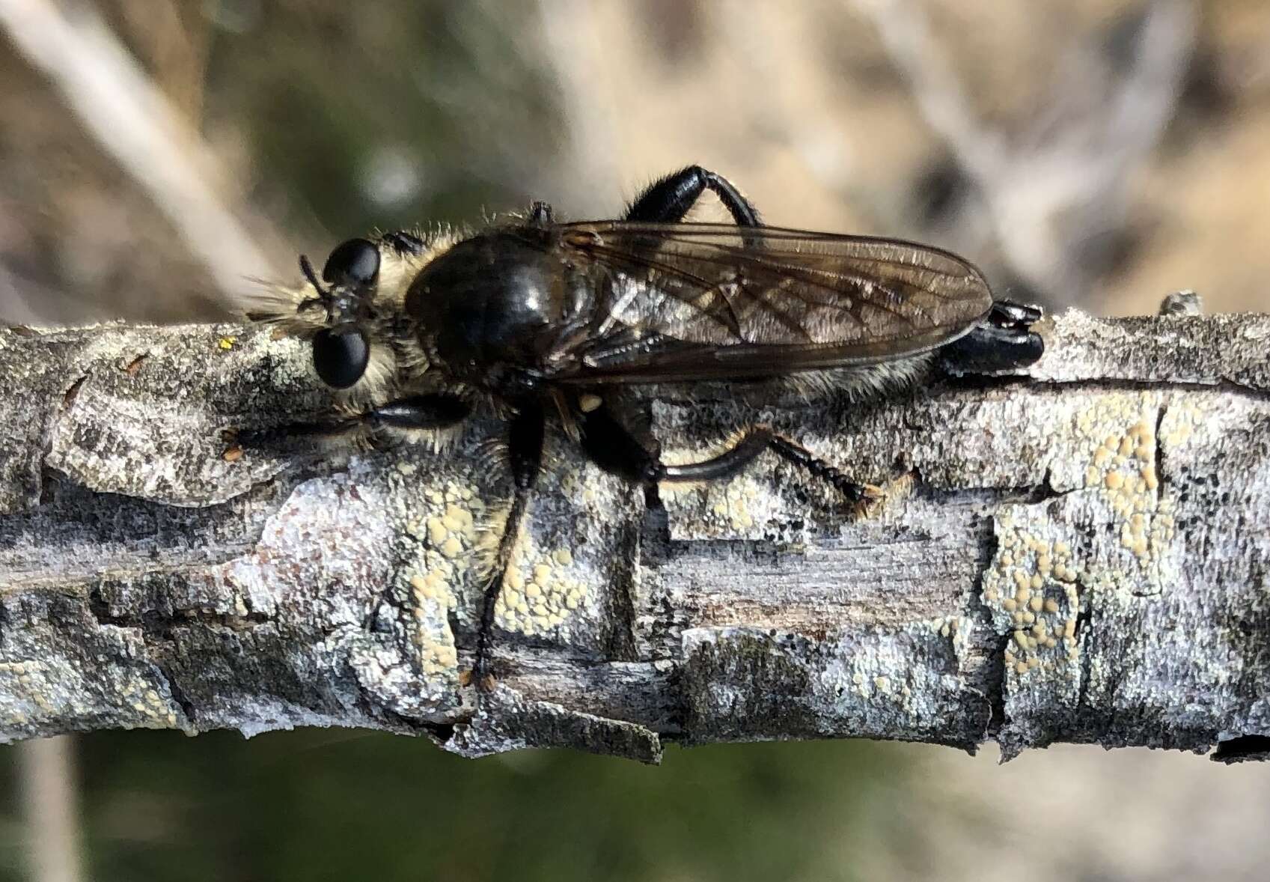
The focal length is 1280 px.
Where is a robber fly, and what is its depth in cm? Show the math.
Pixel: (635, 332)
Opposite edges: (286, 326), (1029, 306)
Apparent size = √((1029 - 286)² + (326 - 306)²) = 743 px
True size ≈ 2.0 cm
Depth = focal length × true size / apparent size = 1280 × 2.0 / 743 = 3.4 cm
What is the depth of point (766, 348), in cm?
3.3
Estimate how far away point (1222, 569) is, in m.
0.03
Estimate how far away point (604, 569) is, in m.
0.03
